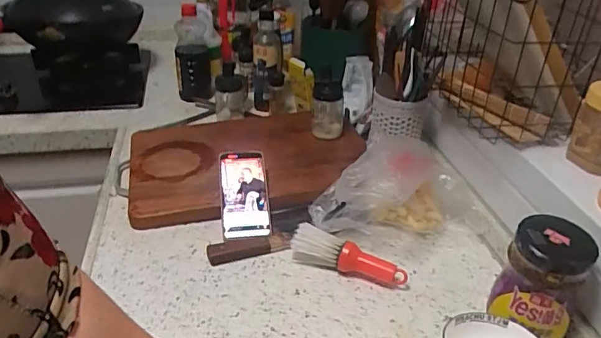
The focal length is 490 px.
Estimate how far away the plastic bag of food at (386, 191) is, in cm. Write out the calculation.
Edge pixels: (308, 207), (463, 207)
Real size across the view ≈ 23.0 cm
Apparent size = 463 - 308 = 155 px
Distance from the camera = focal length · real size / apparent size = 490 · 23.0 / 155 = 72.7 cm
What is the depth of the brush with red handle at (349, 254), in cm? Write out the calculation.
Edge pixels: (291, 237), (405, 285)
Real size across the view ≈ 17.1 cm
Apparent size = √((405 - 291)² + (285 - 237)²) = 124 px
Distance from the camera = focal length · real size / apparent size = 490 · 17.1 / 124 = 67.6 cm
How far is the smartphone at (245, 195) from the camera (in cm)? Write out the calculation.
Edge pixels: (241, 152), (247, 237)
Real size across the view ≈ 13.6 cm
Apparent size = √((247 - 241)² + (237 - 152)²) = 85 px
Distance from the camera = focal length · real size / apparent size = 490 · 13.6 / 85 = 78.4 cm
